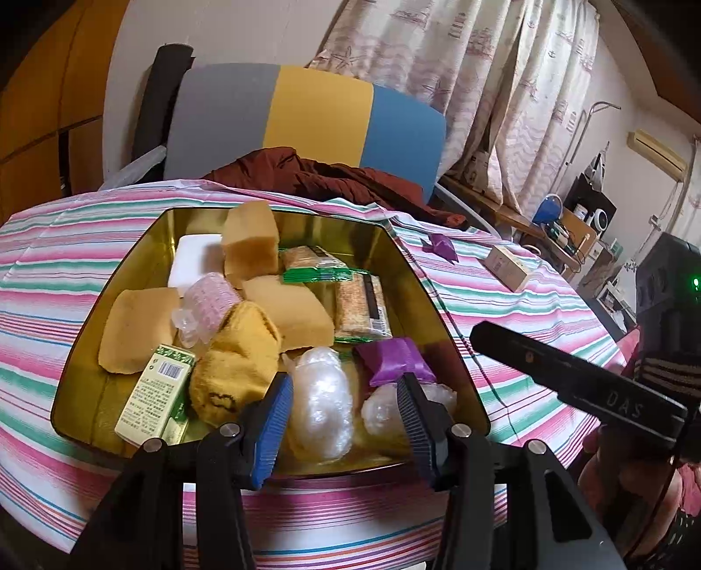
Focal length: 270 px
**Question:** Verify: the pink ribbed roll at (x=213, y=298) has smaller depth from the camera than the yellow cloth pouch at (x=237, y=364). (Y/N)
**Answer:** N

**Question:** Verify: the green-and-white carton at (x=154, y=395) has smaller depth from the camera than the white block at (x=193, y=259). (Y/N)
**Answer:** Y

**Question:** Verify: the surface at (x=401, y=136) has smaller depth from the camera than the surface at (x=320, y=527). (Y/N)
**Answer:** N

